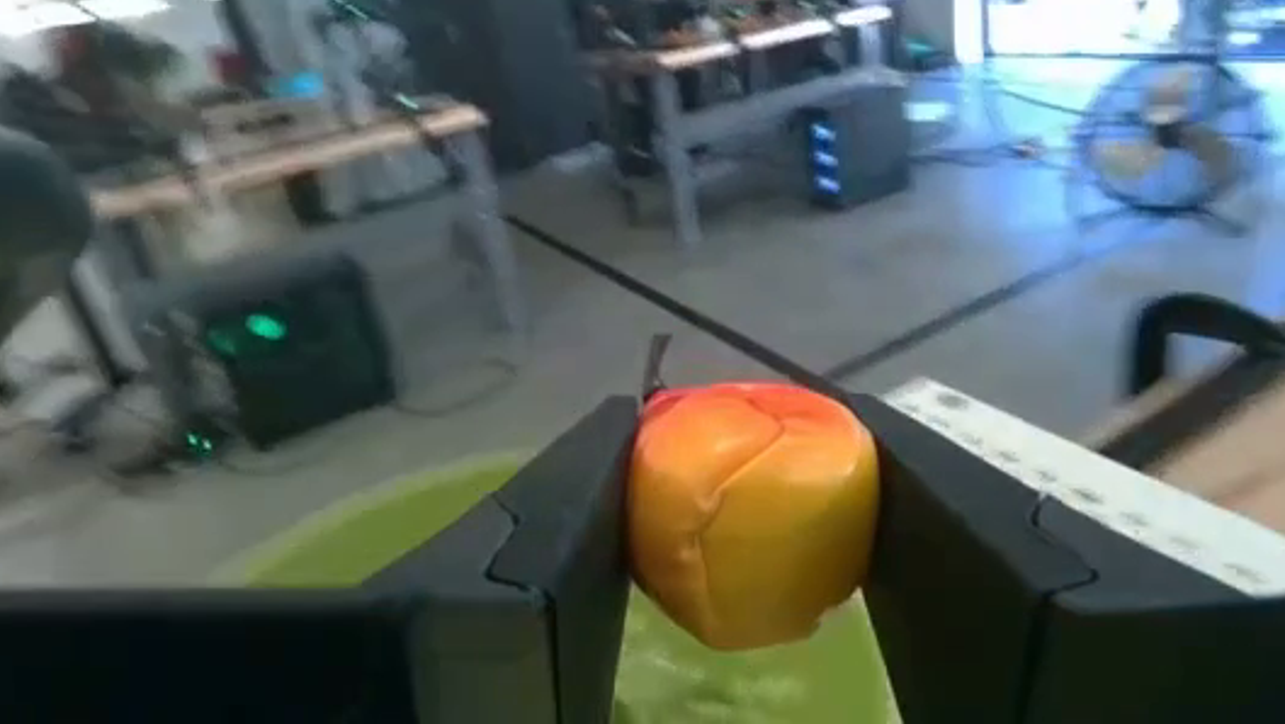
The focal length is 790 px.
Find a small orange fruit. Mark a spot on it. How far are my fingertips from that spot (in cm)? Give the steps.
Where the fingertips would meet: at (751, 432), depth ≈ 11.0 cm
Small orange fruit: at (751, 506), depth ≈ 8.0 cm
Ahead = object depth − fingertip depth = 8.0 − 11.0 = -3.0 cm
Right of the fingertips ≈ -0.3 cm
Down from the fingertips ≈ 0.2 cm
Straight-line distance = √(ahead² + right² + down²) = √((-3.0)² + (-0.3)² + 0.2²) = 3.0 cm
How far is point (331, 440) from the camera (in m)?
2.626
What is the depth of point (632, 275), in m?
3.470
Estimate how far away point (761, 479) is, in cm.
8.0
